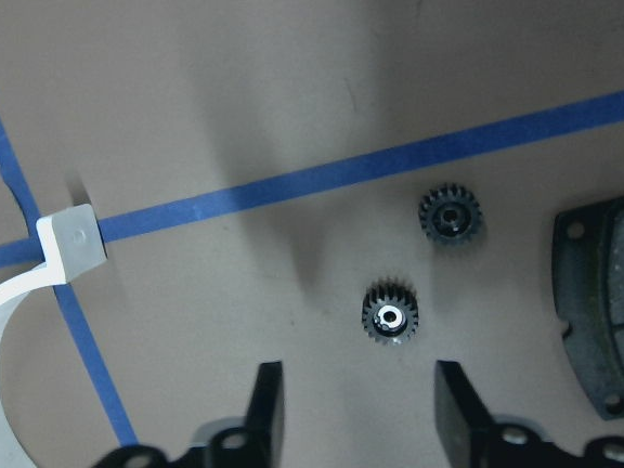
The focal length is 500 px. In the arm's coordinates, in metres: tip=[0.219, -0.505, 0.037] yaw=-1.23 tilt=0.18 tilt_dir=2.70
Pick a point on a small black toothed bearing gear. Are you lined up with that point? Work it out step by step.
Small black toothed bearing gear: pixel (389, 304)
Spot straight below the gripper: (364, 329)
Gap right in the image ~ 0.009 m
Gap up in the image ~ 0.012 m
Image right, in the arm's axes = (cos(yaw), sin(yaw)) = (cos(-1.23), sin(-1.23)) = (0.334, -0.942)
Image up, in the arm's axes = (-sin(yaw), cos(yaw)) = (0.942, 0.334)
Move = gap right * image right + gap up * image up = 0.009 * (0.334, -0.942) + 0.012 * (0.942, 0.334) = (0.014, -0.004) m
New position = tip + move = (0.219, -0.505) + (0.014, -0.004) = (0.233, -0.509) m
Distance to move = sqrt(0.014**2 + (-0.004)**2) = 0.015 m
Lined up (within 0.02 m)? 0.015 < 0.02, so yes
